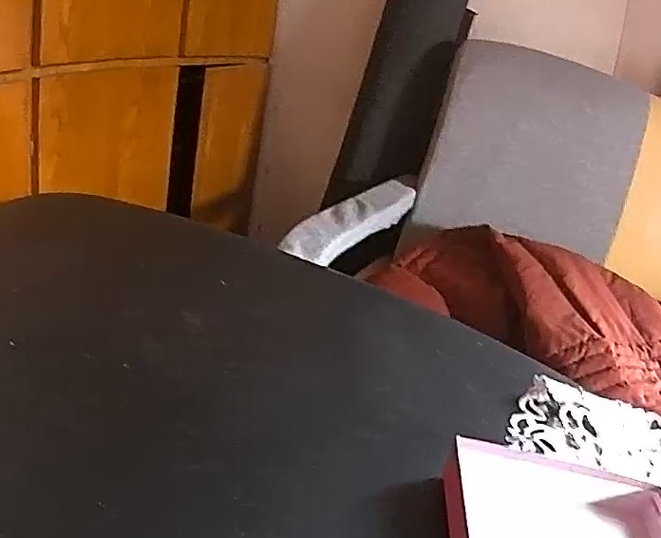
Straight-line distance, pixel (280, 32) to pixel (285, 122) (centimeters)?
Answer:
24.5 centimeters
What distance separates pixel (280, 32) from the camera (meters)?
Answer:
1.452 meters
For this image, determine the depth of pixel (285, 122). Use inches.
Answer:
59.9 inches
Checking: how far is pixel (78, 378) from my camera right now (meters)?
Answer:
0.393 meters
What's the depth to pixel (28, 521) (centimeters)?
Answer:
26.8 centimeters
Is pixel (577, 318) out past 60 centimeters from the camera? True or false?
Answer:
true
